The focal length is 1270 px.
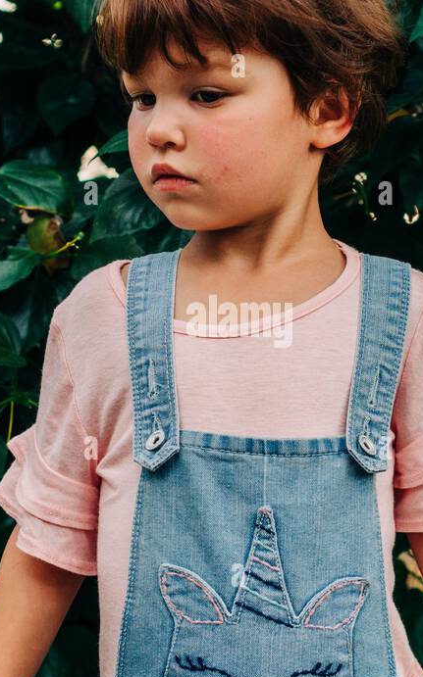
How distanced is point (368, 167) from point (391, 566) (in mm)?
446

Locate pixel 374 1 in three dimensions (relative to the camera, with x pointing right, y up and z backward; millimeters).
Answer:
(144, 299, -1125)

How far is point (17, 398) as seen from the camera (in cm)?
129

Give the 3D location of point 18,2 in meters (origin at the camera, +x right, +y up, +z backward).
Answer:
(-0.24, 0.43, -1.62)

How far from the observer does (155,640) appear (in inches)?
39.8

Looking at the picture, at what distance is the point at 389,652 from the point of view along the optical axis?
1038 millimetres

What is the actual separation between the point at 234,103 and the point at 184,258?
16cm

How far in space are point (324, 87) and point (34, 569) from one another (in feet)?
1.58

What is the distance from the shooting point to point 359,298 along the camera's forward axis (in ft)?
3.51

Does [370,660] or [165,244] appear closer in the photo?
[370,660]

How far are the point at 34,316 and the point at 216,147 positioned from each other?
1.36 ft

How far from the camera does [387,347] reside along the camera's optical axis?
105 cm

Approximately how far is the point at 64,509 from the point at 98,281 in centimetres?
20

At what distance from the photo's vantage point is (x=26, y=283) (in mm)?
1364

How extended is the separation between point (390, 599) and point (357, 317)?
24cm

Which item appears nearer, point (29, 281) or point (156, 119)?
point (156, 119)

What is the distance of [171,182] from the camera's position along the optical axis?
1.01 m

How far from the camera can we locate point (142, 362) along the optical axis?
104 centimetres

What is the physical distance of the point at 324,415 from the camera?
1022 millimetres

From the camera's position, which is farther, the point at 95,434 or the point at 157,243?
the point at 157,243

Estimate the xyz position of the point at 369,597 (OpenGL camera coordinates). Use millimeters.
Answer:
(128, -210, -1020)
